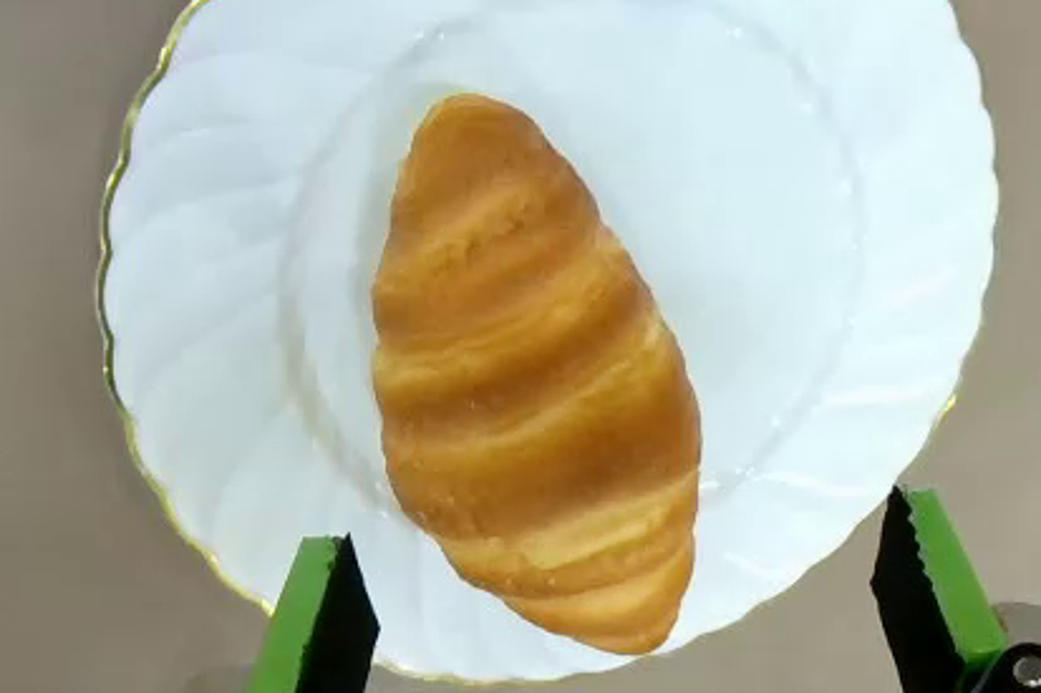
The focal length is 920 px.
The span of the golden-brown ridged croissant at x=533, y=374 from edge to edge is 6.6 cm.
